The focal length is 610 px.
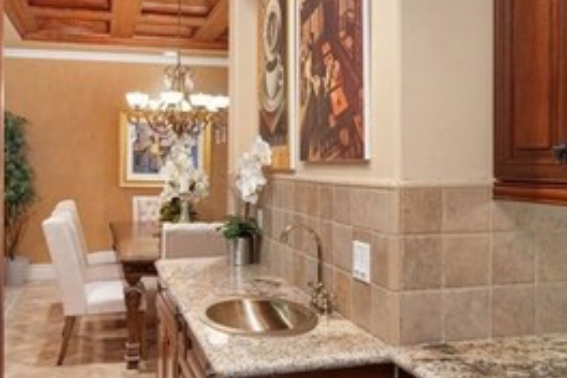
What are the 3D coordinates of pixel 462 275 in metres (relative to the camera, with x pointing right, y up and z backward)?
(0.52, -0.25, -1.78)

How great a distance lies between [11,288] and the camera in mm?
6673

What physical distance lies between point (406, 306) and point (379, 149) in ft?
1.57

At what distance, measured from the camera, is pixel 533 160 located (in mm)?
1635

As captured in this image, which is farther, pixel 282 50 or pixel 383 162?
pixel 282 50

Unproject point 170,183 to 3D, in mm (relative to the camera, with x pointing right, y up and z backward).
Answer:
(-768, 41, -4108)

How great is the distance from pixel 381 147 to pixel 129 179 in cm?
580

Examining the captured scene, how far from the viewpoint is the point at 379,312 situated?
1831 millimetres

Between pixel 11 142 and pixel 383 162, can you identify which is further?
pixel 11 142

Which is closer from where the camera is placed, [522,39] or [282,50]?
[522,39]

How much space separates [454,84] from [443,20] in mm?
191

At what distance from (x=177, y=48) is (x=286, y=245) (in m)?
5.03

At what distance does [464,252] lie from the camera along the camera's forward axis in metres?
1.79

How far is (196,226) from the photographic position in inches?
138

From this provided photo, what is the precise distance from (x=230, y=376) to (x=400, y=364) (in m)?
0.45

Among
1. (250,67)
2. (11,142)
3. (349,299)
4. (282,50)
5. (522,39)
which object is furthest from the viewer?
(11,142)

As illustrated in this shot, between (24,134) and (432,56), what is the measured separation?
245 inches

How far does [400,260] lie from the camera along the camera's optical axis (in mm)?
1738

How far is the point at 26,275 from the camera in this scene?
6980mm

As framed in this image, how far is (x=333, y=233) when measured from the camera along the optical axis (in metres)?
2.19

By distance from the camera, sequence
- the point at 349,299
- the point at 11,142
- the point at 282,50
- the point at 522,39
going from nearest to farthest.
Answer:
the point at 522,39 → the point at 349,299 → the point at 282,50 → the point at 11,142

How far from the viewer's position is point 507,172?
5.71 ft

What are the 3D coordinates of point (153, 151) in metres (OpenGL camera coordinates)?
(-1.56, 0.46, -7.22)
